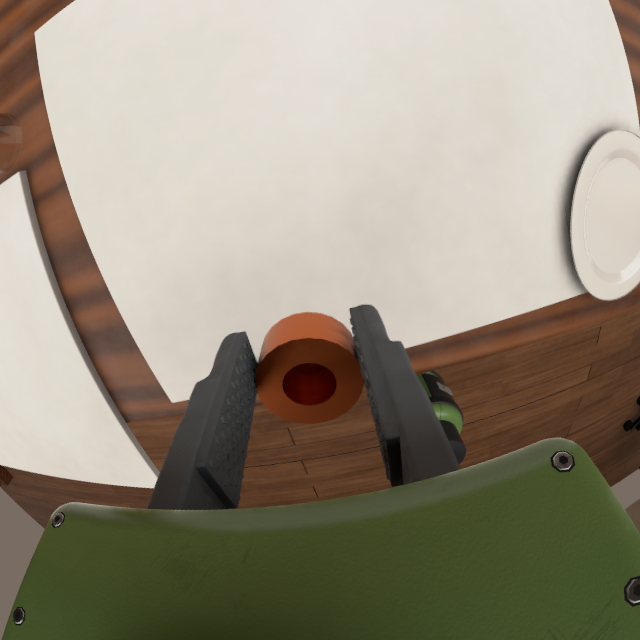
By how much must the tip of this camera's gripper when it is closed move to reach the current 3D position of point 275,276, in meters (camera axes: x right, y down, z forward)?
(-0.026, -0.037, 0.095)

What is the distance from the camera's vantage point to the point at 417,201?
21.9 centimetres

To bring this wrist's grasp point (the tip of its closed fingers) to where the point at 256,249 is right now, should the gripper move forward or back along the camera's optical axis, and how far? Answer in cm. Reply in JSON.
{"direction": "forward", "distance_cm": 8.5}

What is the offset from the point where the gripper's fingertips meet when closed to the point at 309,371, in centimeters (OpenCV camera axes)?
(0.3, 2.0, 0.5)

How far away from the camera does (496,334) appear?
0.288 m

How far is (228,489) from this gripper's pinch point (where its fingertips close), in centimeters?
8.2

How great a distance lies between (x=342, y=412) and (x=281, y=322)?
0.047 m

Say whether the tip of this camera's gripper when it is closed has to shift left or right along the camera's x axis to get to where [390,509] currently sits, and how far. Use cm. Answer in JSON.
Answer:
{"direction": "right", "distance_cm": 1.8}

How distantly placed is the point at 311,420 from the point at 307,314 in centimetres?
4.6

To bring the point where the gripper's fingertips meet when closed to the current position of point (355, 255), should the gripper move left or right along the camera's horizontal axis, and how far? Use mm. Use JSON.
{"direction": "right", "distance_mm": 34}

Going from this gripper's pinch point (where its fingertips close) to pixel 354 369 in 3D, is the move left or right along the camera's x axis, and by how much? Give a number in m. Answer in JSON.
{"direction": "right", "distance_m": 0.021}

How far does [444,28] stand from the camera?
155 millimetres

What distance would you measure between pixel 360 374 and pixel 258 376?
1.59 inches

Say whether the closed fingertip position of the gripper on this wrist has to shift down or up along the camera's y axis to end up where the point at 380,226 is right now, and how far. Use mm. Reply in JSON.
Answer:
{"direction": "up", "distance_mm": 73}

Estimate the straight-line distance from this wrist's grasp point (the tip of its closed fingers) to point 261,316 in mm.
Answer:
117

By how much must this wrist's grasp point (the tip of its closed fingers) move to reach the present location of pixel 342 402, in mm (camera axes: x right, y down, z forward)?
(17, 30, -14)

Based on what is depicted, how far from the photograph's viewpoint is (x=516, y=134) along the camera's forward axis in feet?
0.630

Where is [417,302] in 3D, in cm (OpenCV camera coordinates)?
(8.0, -1.4, 25.6)

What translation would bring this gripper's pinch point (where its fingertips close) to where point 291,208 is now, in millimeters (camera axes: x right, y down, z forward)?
(-12, -83, 73)

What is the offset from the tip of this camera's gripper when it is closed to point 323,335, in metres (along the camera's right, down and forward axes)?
(0.009, 0.002, -0.025)
